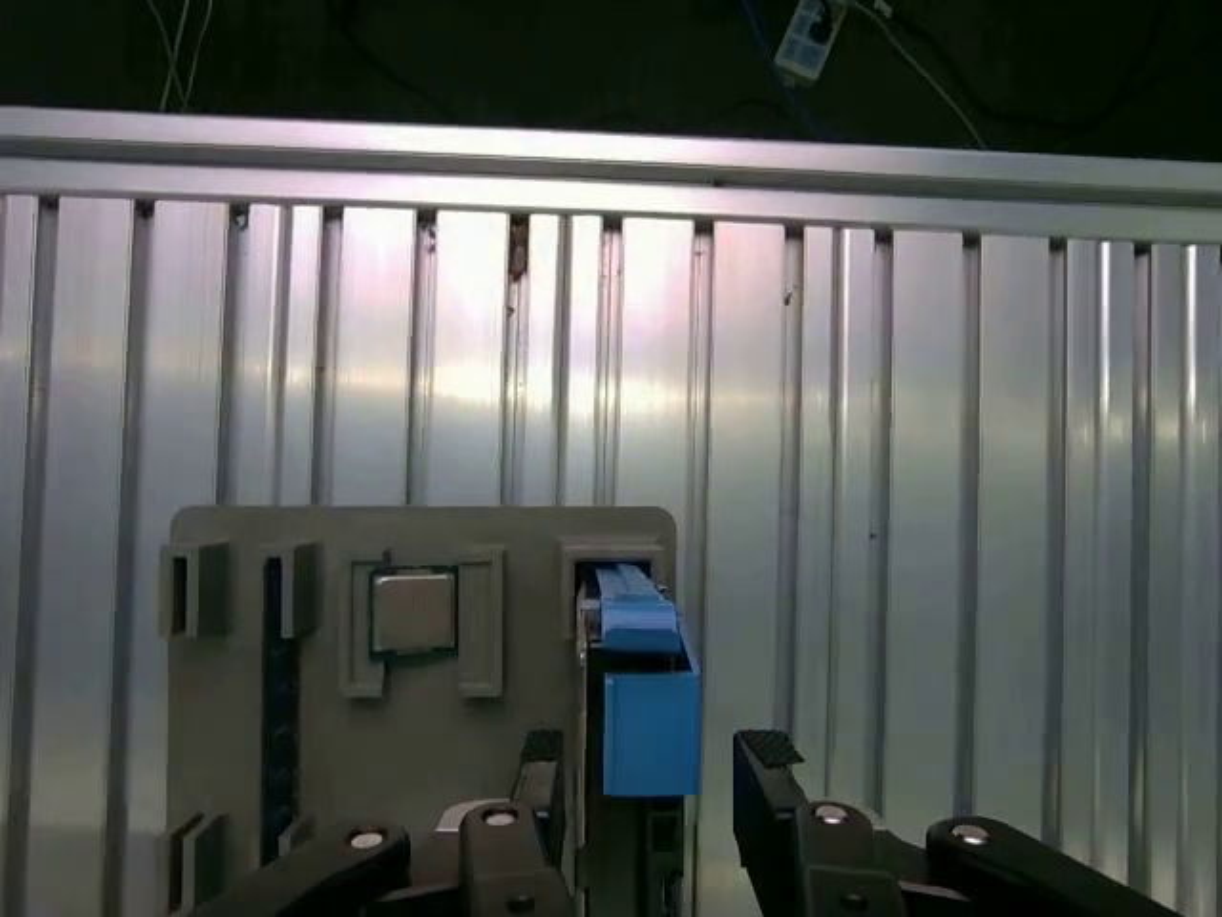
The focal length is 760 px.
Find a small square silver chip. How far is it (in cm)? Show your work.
Position in the image: (409, 614)
Edge pixels: (371, 611), (455, 611)
Apparent size = 455 − 371 = 84 px
Real size ≈ 3.3 cm
Depth = focal length × real size ÷ apparent size = 760 × 3.3 ÷ 84 = 29.9 cm
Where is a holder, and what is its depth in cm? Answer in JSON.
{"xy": [231, 554], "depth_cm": 30.7}
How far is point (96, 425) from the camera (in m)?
0.317
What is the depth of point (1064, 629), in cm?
33.1
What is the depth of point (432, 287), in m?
0.328
